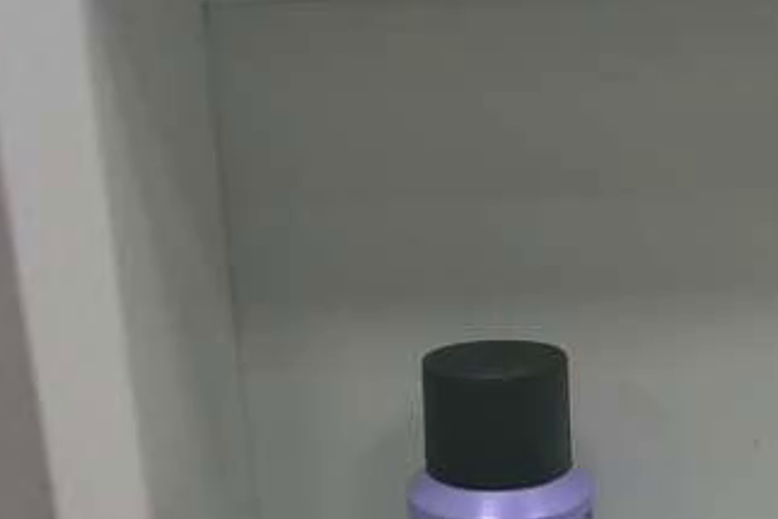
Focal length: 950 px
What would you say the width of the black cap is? I'd say 3.1 centimetres.
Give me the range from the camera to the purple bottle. It's roughly 20.4 centimetres from the lens.
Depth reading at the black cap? Estimated at 20.1 centimetres.
